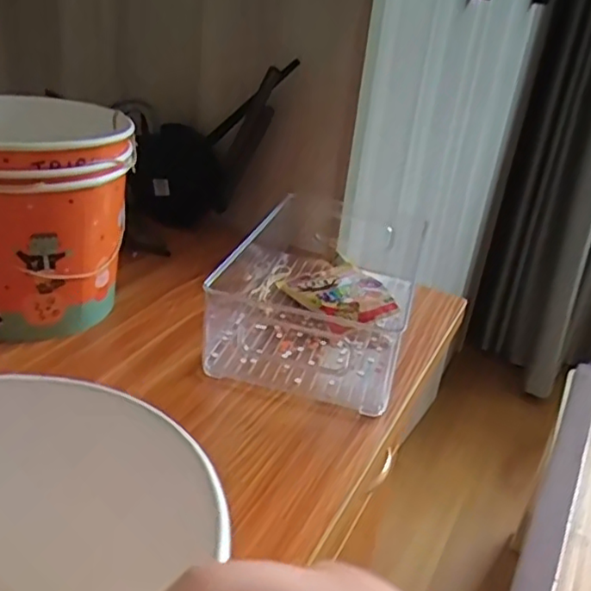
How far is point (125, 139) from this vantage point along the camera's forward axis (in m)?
0.49

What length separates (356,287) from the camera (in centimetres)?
59.4

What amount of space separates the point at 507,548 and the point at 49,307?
3.476ft

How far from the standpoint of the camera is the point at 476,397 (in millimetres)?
1540

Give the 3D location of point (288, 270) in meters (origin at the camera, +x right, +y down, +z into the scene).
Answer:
(-0.008, -0.026, 0.649)

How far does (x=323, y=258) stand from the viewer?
2.300ft

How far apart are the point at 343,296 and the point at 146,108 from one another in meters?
0.33

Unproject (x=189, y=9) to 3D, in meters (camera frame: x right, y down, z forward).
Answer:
(-0.112, -0.303, 0.668)

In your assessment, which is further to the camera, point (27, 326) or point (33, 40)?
point (33, 40)

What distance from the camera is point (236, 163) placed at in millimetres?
689

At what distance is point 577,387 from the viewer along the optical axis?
1126mm

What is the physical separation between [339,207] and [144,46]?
29.3cm

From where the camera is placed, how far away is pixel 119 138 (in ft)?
1.60

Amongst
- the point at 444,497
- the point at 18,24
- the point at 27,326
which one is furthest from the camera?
the point at 444,497

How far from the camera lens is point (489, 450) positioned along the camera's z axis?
1.55 m

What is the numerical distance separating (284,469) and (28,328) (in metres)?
0.24

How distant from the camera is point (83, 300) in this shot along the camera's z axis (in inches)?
20.38

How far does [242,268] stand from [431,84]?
378 mm

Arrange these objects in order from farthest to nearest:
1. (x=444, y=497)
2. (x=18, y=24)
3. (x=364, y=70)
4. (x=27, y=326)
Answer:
(x=444, y=497), (x=18, y=24), (x=364, y=70), (x=27, y=326)

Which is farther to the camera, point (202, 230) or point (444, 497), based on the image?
point (444, 497)

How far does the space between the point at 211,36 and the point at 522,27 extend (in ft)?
2.02

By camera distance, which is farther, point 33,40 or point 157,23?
point 33,40

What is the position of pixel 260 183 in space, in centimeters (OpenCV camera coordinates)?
(-3.8, -12.2, 69.0)
